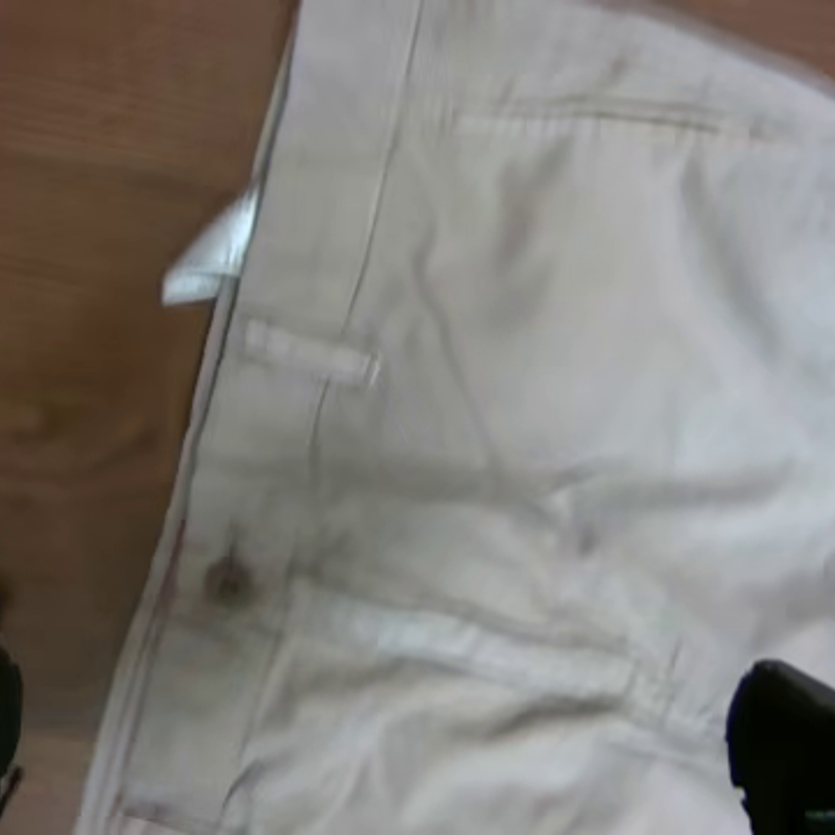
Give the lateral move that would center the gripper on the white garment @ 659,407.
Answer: Probably 10.9 cm to the right.
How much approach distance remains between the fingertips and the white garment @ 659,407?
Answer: The white garment @ 659,407: 19.7 cm.
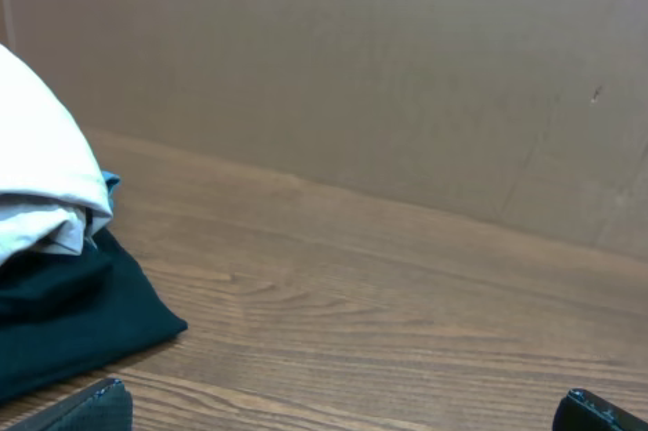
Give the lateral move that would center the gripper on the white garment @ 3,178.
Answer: Probably 17.7 cm to the left.
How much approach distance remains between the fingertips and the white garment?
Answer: The white garment: 15.0 cm.
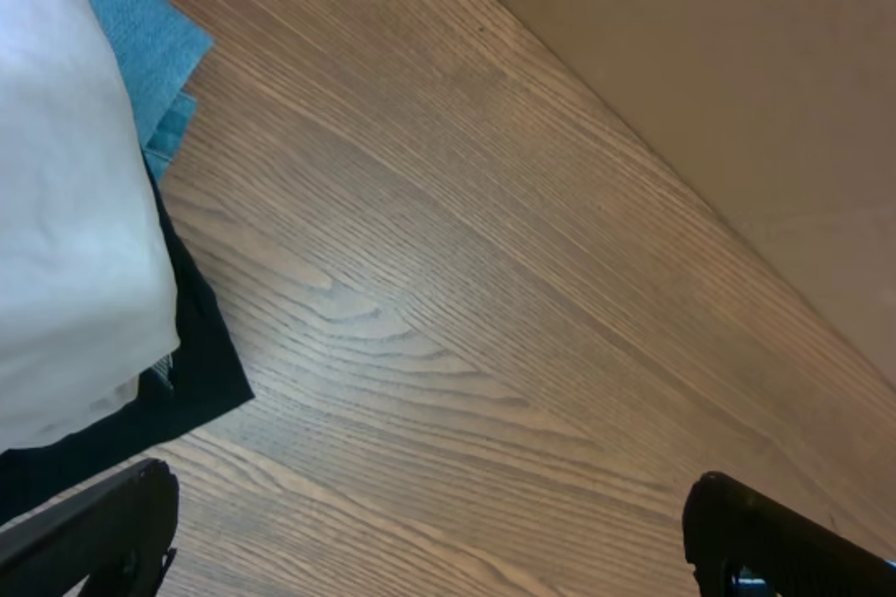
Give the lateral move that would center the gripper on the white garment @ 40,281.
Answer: Probably 14.3 cm to the left.
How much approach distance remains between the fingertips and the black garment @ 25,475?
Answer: The black garment @ 25,475: 12.7 cm.
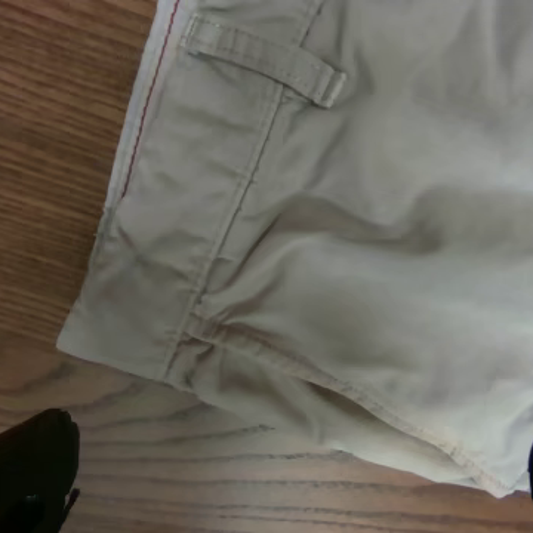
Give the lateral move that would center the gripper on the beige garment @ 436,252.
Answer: Probably 4.9 cm to the right.
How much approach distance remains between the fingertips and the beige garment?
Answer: The beige garment: 9.7 cm.
